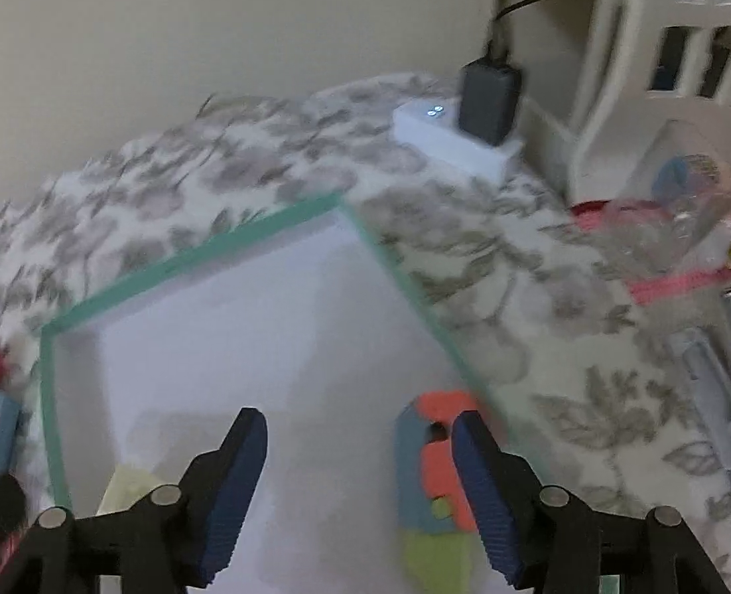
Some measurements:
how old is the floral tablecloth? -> I can't tell its age from a photo.
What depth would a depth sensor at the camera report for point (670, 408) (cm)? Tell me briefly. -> Roughly 20.3 centimeters.
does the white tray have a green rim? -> Yes, it does.
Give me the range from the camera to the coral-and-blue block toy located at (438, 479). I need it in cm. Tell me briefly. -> 17.0 centimeters.
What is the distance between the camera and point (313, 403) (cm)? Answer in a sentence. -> I'd say 21.2 centimeters.
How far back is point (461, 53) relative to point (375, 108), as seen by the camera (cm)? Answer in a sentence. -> Point (461, 53) is 7.5 centimeters farther back.
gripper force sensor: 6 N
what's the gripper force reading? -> The gripper force sensor reads 6 N.
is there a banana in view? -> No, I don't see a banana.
